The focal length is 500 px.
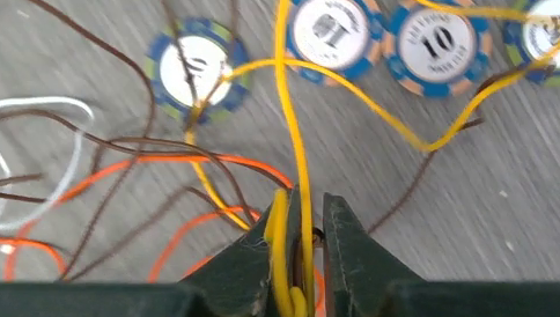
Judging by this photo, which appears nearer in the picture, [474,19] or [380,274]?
[380,274]

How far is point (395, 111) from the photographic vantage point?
19.1cm

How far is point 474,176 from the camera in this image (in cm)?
19.2

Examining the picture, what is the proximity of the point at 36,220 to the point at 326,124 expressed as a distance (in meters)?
0.126

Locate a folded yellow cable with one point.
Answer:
(301, 146)

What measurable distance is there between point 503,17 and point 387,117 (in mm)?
57

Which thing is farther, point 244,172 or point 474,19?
point 244,172

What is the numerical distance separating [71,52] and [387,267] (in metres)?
0.161

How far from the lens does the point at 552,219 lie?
192mm

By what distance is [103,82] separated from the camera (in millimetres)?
201

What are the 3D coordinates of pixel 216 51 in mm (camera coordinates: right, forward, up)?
(-23, 191, 41)

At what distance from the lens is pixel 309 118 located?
19.4 centimetres

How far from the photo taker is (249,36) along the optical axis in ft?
0.628

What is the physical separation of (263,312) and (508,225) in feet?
0.496

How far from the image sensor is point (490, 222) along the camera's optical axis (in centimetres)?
19.5

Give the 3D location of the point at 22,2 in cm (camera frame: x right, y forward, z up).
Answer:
(-9.9, 19.8, 6.0)

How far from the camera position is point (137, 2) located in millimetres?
193
